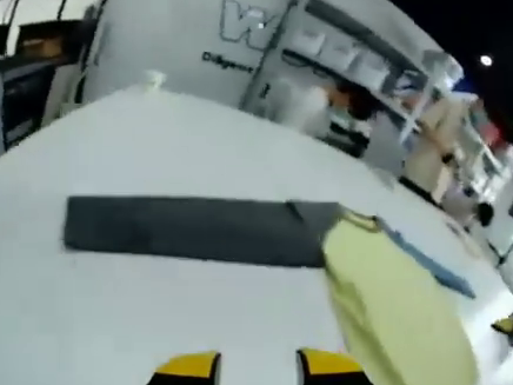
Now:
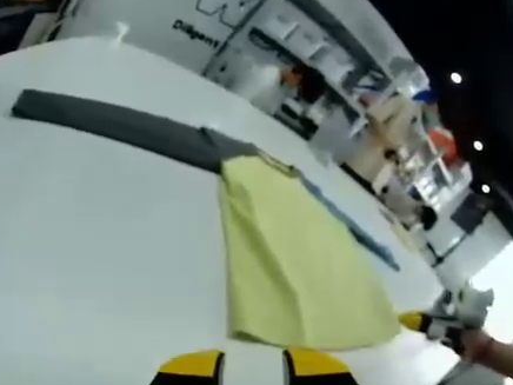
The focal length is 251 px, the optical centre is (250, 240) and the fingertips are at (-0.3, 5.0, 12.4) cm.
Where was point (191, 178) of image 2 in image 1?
[295, 283]
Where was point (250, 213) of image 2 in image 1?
[366, 317]
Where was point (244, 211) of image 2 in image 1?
[360, 316]
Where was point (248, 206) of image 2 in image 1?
[361, 305]
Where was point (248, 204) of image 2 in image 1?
[360, 301]
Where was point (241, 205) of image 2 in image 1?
[355, 307]
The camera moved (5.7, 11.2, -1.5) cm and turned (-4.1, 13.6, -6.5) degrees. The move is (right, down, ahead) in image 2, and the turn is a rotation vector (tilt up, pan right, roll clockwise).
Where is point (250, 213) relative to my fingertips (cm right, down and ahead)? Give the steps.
Same point in image 1: (366, 317)
Lens distortion: too large to triangulate
Estimated depth ≈ 29.8 cm
Right of the camera = (x - centre x) × depth / focal length = (250 - 250) × 29.8 / 251 = 0.0 cm
Down from the camera = (y - centre y) × depth / focal length = (213 - 240) × 29.8 / 251 = -3.2 cm
Offset = (right, down, depth) - fingertips = (0.0, -3.2, 29.8) - (-0.3, 5.0, 12.4) = (0.3, -8.2, 17.4) cm
Between the fingers? no
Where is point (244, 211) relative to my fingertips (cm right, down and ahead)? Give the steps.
Same point in image 1: (360, 316)
Lens distortion: too large to triangulate
Estimated depth ≈ 29.7 cm
Right of the camera = (x - centre x) × depth / focal length = (244 - 250) × 29.7 / 251 = -0.7 cm
Down from the camera = (y - centre y) × depth / focal length = (211 - 240) × 29.7 / 251 = -3.4 cm
Offset = (right, down, depth) - fingertips = (-0.7, -3.4, 29.7) - (-0.3, 5.0, 12.4) = (-0.4, -8.4, 17.3) cm
Between the fingers? no
